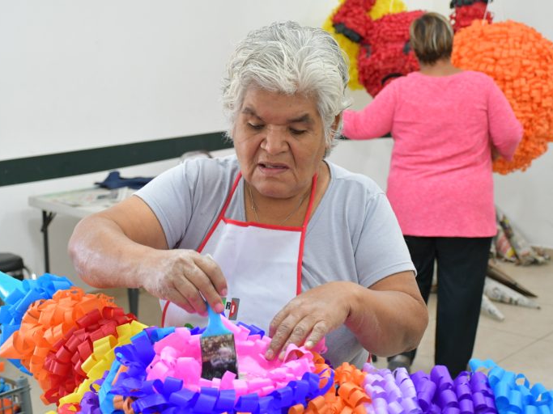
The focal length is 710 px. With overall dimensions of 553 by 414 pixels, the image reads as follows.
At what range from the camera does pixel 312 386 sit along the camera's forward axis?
3.44 feet

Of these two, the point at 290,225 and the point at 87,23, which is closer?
the point at 290,225

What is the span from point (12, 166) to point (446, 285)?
254cm

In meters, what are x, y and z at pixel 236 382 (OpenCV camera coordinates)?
(-0.06, 0.26, 1.04)

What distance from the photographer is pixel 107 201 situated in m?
3.87

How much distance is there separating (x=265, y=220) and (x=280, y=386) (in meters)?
0.59

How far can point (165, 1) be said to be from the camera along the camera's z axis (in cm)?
482

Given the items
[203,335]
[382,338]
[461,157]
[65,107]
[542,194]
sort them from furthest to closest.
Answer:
[542,194] → [65,107] → [461,157] → [382,338] → [203,335]

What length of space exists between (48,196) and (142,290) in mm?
1056

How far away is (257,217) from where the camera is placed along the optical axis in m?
1.59

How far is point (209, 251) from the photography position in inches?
62.1

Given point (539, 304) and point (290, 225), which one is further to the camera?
point (539, 304)

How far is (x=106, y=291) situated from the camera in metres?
4.79

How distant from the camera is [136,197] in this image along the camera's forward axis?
1.58 metres

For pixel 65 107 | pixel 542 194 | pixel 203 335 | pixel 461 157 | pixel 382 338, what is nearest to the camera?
pixel 203 335

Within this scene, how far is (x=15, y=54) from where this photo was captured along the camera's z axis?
4.04m

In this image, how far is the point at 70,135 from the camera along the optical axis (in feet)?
14.5

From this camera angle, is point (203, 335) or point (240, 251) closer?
point (203, 335)

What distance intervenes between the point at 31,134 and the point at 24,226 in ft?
1.80

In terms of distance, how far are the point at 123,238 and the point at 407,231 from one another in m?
2.01

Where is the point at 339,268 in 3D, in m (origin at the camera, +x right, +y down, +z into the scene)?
(0.14, 0.13, 1.53)

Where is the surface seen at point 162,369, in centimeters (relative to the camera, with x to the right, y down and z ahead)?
(-17, 24, 105)

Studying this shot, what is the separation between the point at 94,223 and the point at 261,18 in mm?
4376
